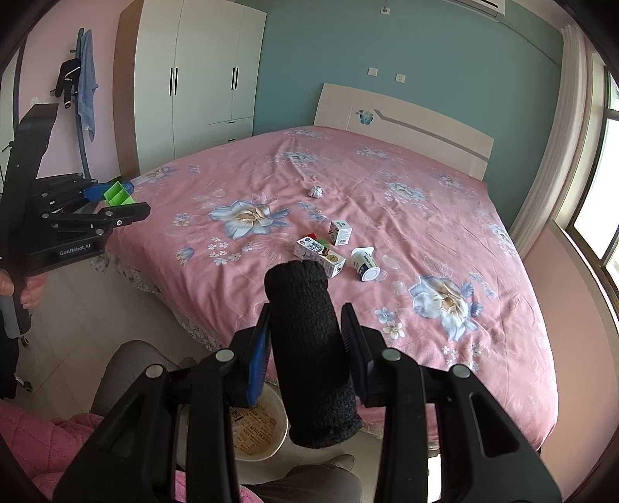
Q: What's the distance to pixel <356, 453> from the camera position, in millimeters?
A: 625 millimeters
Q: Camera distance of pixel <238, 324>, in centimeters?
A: 46.5 centimeters
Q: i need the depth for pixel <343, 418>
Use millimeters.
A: 77 millimeters
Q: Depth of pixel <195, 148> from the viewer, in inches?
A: 81.7 inches
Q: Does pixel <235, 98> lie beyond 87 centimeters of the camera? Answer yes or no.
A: yes
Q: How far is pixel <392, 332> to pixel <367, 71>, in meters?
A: 2.387 meters
